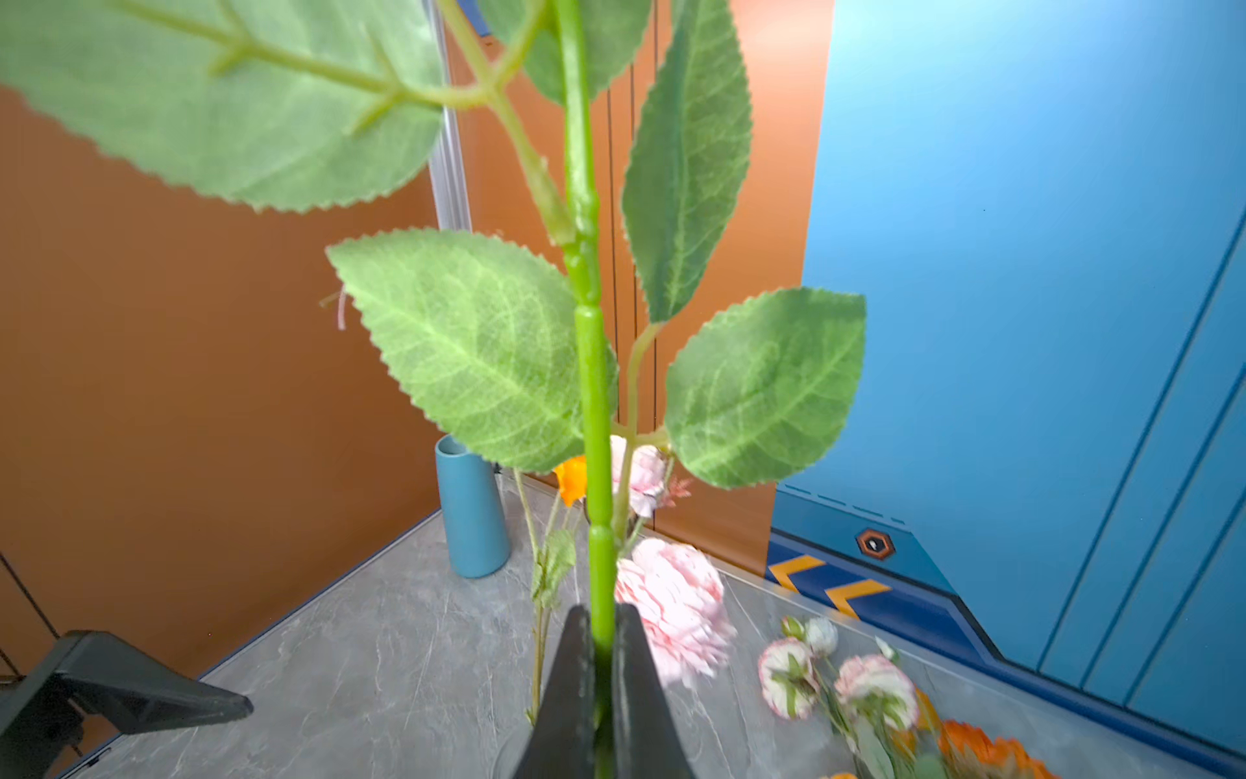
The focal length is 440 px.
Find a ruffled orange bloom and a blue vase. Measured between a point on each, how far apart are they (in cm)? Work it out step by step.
Ruffled orange bloom: at (980, 755), depth: about 38.6 cm
Blue vase: at (477, 542), depth: about 68.1 cm
Offset across the image: about 53.7 cm
Depth offset = 68.1 - 38.6 = 29.5 cm
Distance = sqrt(offset across the image^2 + depth offset^2) = sqrt(53.7^2 + 29.5^2) = 61.3 cm
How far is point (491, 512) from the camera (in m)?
0.68
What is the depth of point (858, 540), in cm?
60.6
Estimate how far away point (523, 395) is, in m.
0.08
